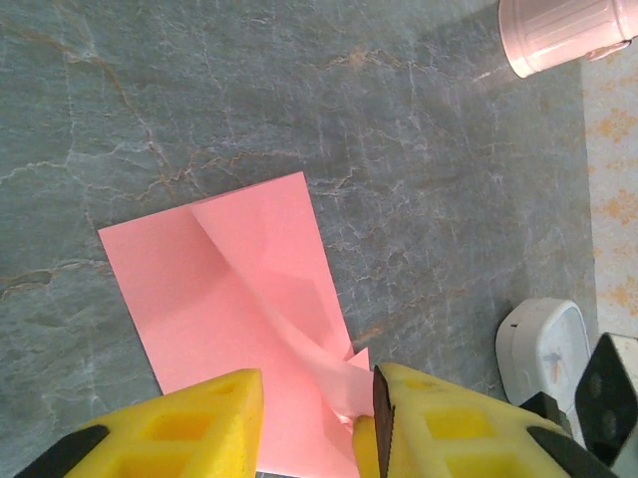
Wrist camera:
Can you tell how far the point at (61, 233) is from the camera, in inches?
5.1 inches

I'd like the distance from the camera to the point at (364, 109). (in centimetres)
24.6 centimetres

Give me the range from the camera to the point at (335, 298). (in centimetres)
21.5 centimetres

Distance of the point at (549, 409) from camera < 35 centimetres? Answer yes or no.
yes

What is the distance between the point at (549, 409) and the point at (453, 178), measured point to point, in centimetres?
18.5 centimetres

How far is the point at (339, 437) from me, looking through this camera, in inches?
8.0 inches

